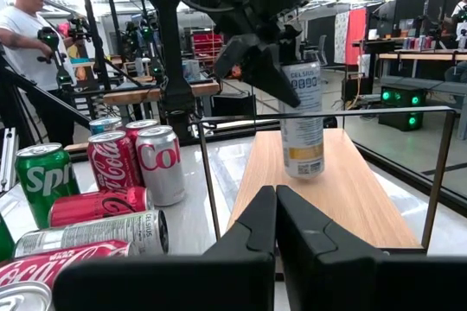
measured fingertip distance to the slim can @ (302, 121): 10 inches
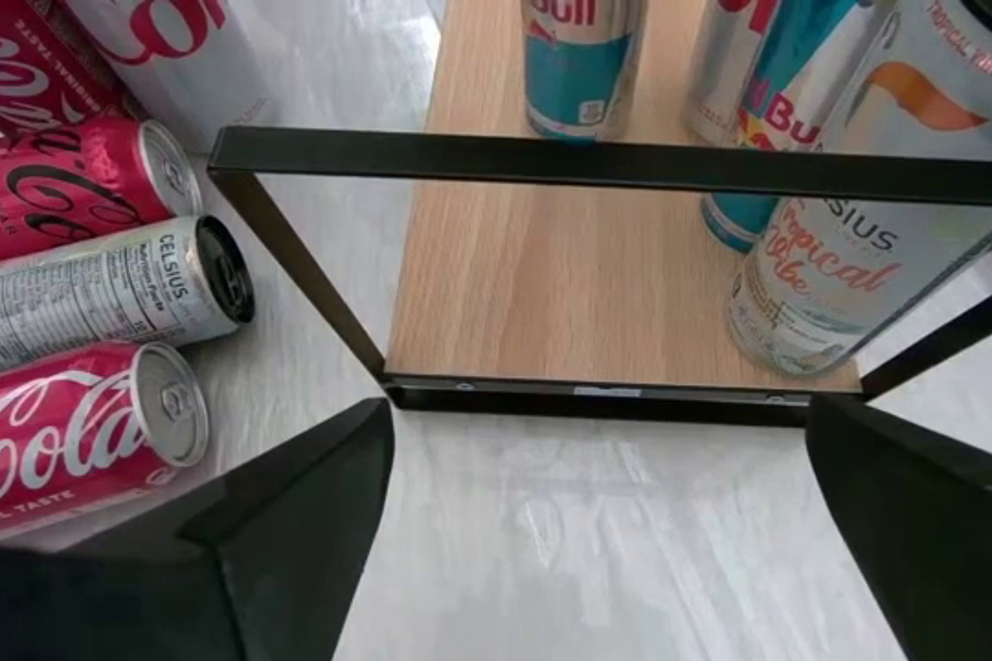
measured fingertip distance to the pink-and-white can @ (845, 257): 4 inches
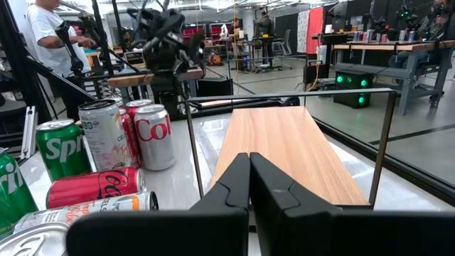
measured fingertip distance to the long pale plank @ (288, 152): 11 inches
